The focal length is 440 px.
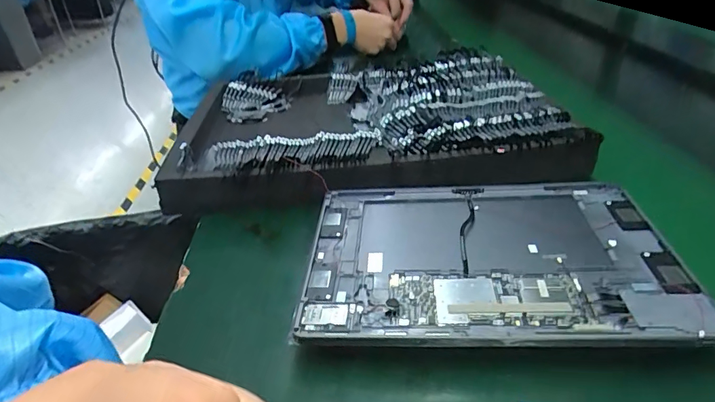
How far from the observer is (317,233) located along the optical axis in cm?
35.6

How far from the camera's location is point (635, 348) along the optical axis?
25.2 cm

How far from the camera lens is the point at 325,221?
1.211 feet

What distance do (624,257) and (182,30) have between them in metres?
0.68

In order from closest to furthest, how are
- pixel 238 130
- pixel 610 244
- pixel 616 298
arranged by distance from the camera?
pixel 616 298 → pixel 610 244 → pixel 238 130

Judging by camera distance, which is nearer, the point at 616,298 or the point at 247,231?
the point at 616,298

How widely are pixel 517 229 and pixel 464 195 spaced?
2.17 inches

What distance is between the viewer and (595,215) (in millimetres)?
356

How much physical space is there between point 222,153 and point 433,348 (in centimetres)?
29.8

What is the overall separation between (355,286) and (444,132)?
0.21m

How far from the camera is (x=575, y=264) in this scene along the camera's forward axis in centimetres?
30.6

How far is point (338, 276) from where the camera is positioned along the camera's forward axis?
31.6cm

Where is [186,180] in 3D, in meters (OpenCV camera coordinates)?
(-0.162, -0.020, 0.417)

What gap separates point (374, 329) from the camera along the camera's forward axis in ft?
0.90

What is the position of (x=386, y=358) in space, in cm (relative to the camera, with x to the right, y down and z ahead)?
(1.7, 9.4, 26.4)

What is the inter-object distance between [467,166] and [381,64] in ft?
1.03

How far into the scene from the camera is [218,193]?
416 mm

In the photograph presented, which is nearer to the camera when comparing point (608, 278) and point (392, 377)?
point (392, 377)

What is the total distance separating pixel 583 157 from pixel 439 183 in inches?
5.79

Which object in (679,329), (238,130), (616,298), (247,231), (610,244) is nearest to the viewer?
(679,329)

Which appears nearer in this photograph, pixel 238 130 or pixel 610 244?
pixel 610 244

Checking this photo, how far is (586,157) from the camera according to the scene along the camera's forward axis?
1.391 ft

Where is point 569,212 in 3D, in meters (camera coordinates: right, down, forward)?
(0.175, 0.010, 0.364)
